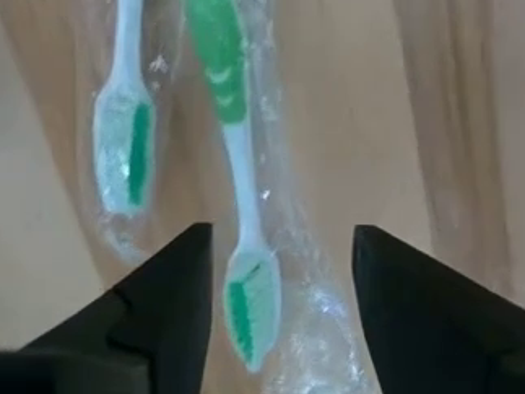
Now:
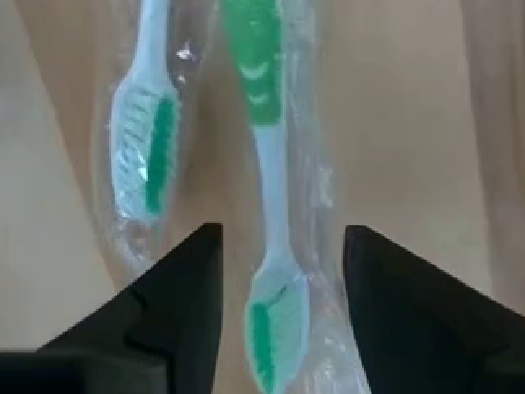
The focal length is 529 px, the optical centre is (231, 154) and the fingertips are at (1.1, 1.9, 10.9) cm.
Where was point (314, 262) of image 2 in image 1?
[285, 241]
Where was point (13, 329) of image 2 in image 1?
[9, 321]
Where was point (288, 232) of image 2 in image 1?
[258, 215]
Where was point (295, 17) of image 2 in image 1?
[254, 27]
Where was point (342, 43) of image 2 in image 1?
[296, 48]
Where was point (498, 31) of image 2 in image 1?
[429, 36]
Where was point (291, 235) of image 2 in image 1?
[261, 217]
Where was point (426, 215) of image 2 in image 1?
[374, 199]
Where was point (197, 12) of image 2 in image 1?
[166, 24]
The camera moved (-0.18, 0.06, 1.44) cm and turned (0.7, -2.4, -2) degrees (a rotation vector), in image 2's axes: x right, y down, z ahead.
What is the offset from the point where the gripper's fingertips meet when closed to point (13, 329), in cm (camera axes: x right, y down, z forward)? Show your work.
Same point in image 1: (9, 321)
Lens distortion: small
Without the rotation = (9, 321) rotated by (-0.7, 2.4, 2) degrees = (28, 318)
Shift in x = 28 - 13 = 15 px
Pixels from centre = 28 - 231 = -203 px
Depth = (focal length * move right - pixels from centre * move ahead) / shift = (529 * (-0.18) - (-203) * 1.44) / 15 = (-95.22 - (-292.32)) / 15 = 197.1 / 15 = 13.1 cm
Right of the camera = (x - centre x) * depth / focal length = (13 - 231) * 13.1 / 529 = -5.4 cm
Down from the camera = (y - centre y) * depth / focal length = (329 - 154) * 13.1 / 529 = 4.3 cm
Offset = (right, down, depth) - fingertips = (-5.4, 4.3, 13.1) - (1.1, 1.9, 10.9) = (-6.5, 2.4, 2.2) cm
Between the fingers? no
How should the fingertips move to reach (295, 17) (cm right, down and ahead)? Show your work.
Same point in image 1: (254, 27)
Lens distortion: small
Without the rotation = (254, 27) rotated by (-0.7, 2.4, 2) degrees = (280, 35)
Shift in y = 35 - 17 = 18 px
Pixels from centre = 35 - 154 = -119 px
Depth = (focal length * move down - pixels from centre * move ahead) / shift = (529 * 0.06 - (-119) * 1.44) / 18 = (31.74 - (-171.36)) / 18 = 203.1 / 18 = 11.3 cm
Right of the camera = (x - centre x) * depth / focal length = (295 - 231) * 11.3 / 529 = 1.4 cm
Down from the camera = (y - centre y) * depth / focal length = (17 - 154) * 11.3 / 529 = -2.9 cm
Offset = (right, down, depth) - fingertips = (1.4, -2.9, 11.3) - (1.1, 1.9, 10.9) = (0.3, -4.8, 0.4) cm
Between the fingers? no
